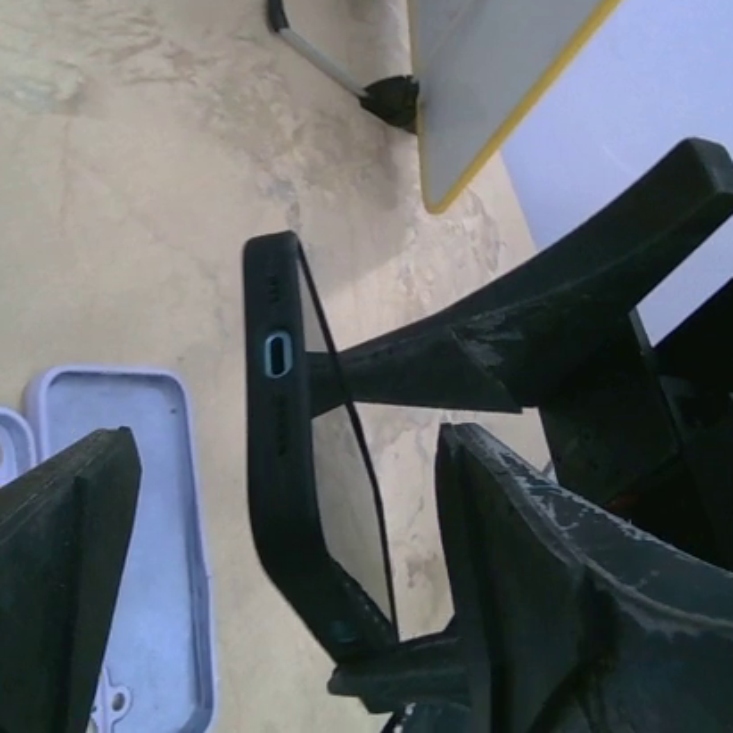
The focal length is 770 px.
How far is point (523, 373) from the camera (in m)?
0.227
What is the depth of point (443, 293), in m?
0.571
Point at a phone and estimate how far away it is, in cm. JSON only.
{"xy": [314, 493], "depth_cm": 13.6}
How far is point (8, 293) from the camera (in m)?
0.294
